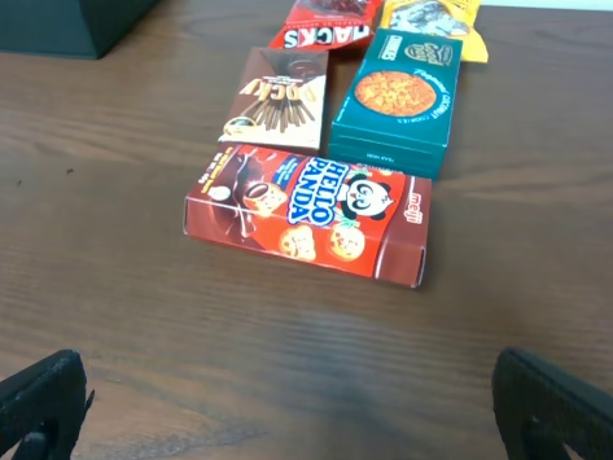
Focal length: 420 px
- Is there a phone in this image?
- Nope.
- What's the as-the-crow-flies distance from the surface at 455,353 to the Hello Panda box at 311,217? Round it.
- I'd say 11 cm.
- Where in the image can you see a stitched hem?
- I can't tell, because I don't see any stitched hem.
